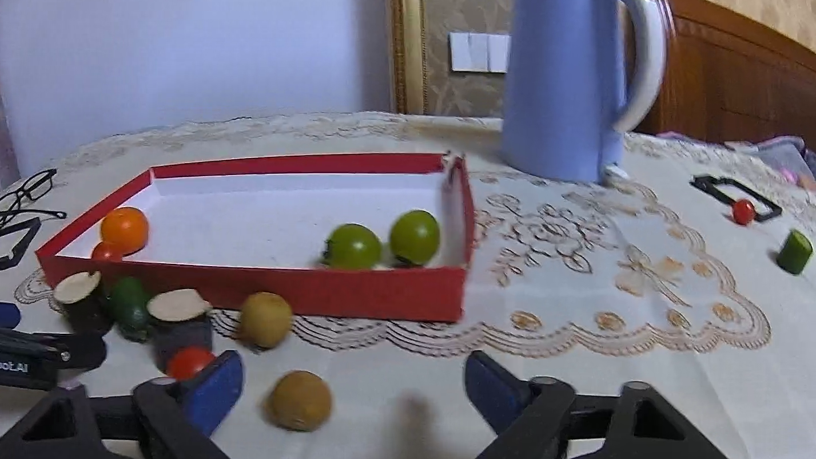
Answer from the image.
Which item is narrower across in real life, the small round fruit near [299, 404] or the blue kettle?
The small round fruit
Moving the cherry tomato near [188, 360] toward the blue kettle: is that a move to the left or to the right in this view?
Right
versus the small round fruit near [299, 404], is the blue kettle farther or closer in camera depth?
Farther
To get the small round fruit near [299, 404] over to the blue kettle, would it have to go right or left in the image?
Right
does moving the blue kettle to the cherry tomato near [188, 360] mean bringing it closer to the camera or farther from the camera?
Closer
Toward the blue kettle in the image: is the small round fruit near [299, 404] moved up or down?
Up
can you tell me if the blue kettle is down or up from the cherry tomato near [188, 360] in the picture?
Up
